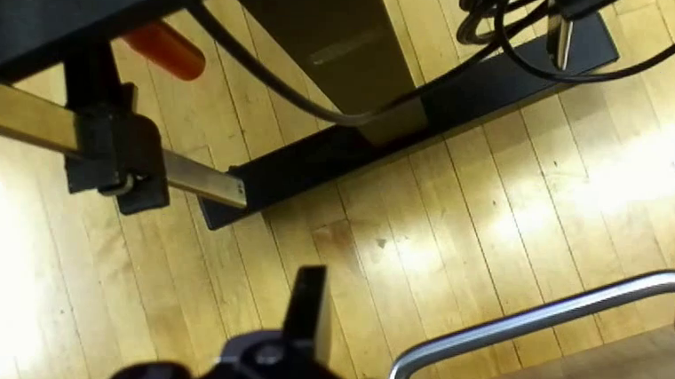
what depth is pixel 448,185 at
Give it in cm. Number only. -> 94
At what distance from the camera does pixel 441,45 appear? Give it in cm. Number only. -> 98
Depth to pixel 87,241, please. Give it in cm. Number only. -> 105
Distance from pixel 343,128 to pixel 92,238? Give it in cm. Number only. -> 45
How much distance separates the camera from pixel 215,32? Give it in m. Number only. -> 0.22
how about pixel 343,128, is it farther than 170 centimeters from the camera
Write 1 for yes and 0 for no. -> 0
